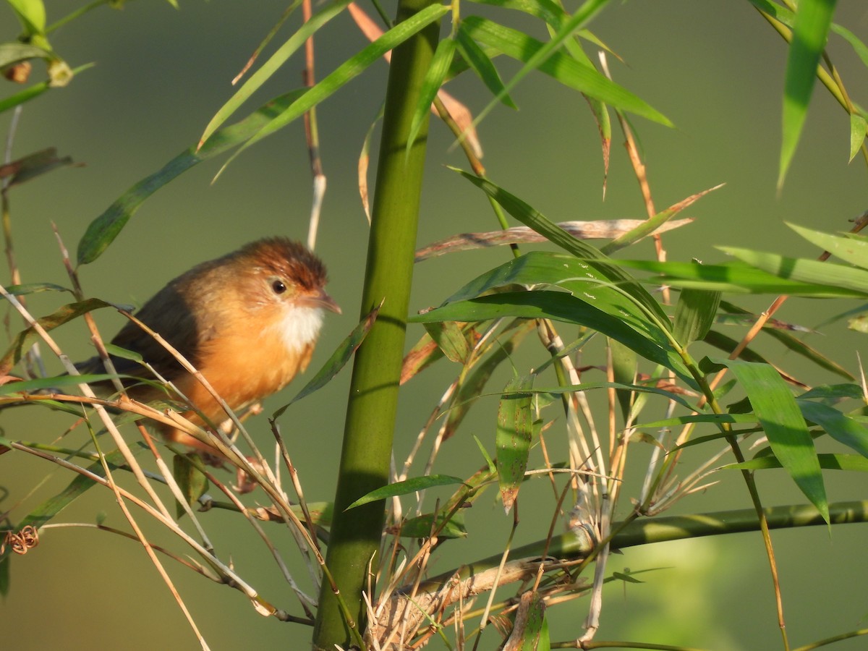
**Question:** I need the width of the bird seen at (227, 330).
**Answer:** about 4.9 cm

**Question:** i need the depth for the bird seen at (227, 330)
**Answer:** about 42.8 cm

